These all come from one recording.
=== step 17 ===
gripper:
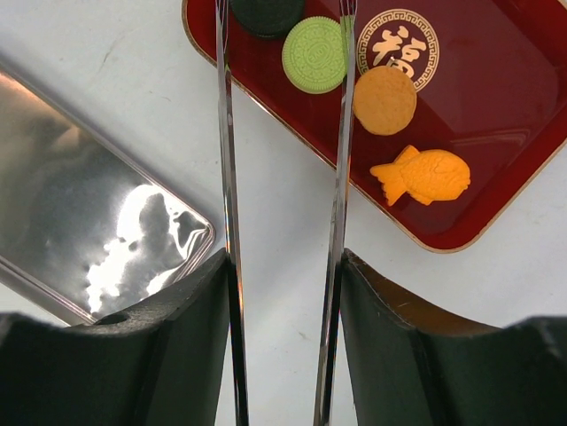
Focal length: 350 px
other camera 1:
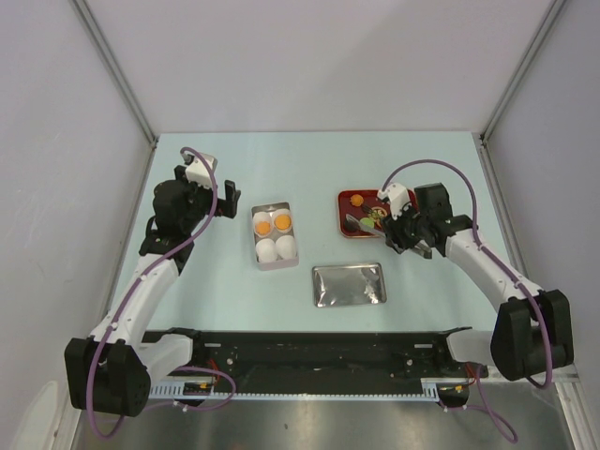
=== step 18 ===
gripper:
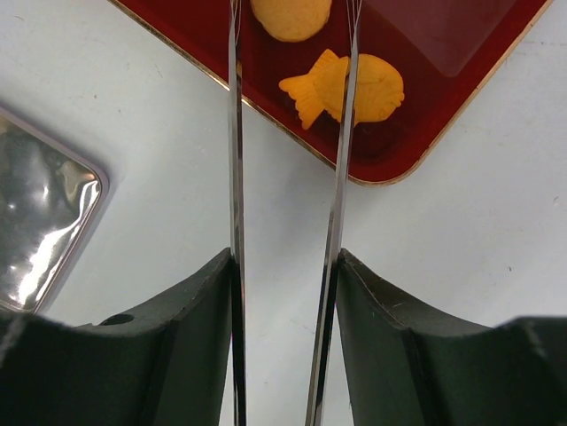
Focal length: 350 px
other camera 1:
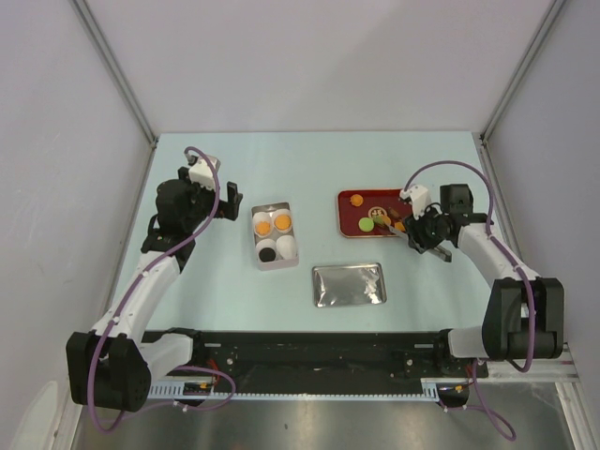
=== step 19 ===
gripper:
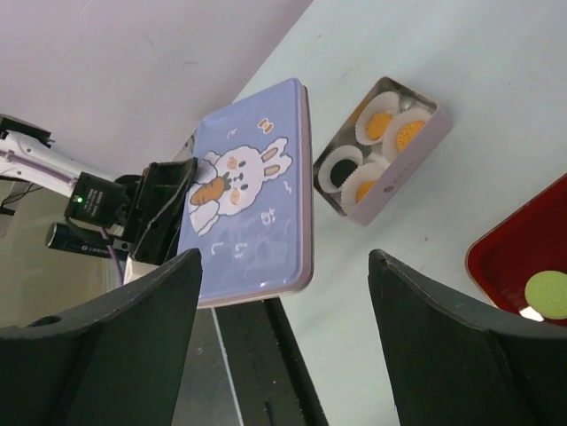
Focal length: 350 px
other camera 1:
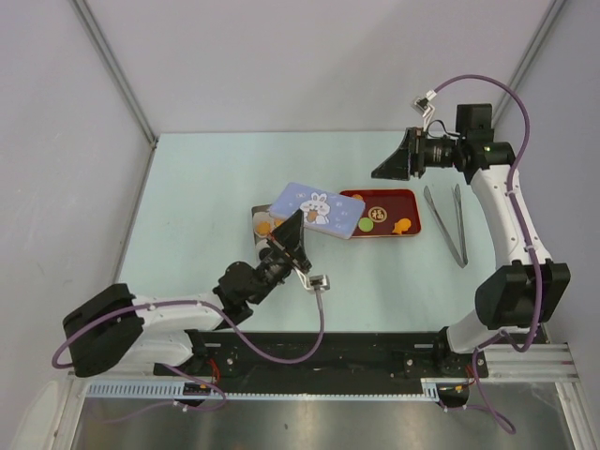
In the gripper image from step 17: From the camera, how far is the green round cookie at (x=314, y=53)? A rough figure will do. It's 8 inches away.
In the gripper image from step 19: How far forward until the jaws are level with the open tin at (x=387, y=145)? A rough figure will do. 12 inches.
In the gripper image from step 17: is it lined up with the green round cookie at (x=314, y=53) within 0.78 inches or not no
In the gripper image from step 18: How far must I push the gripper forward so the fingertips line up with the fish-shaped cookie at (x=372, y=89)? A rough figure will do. Roughly 3 inches ahead of the tips.
